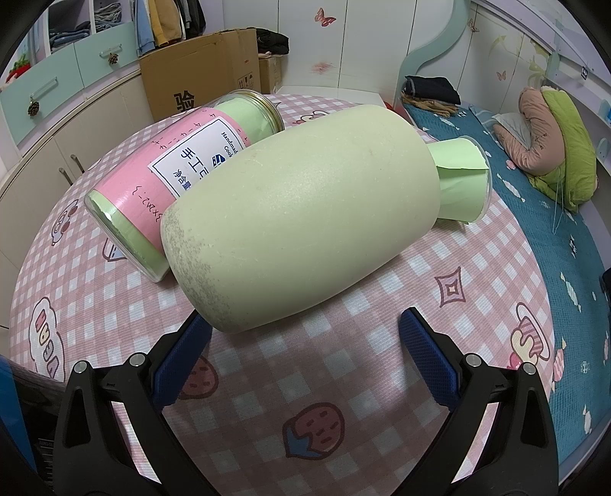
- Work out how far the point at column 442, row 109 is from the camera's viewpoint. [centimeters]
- 97 centimeters
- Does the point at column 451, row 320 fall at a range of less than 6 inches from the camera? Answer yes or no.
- yes
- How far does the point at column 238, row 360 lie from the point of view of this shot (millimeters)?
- 101 millimeters
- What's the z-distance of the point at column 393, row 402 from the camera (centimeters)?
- 9 centimeters
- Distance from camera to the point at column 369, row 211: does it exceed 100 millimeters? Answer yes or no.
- no
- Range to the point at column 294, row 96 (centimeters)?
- 30 centimeters
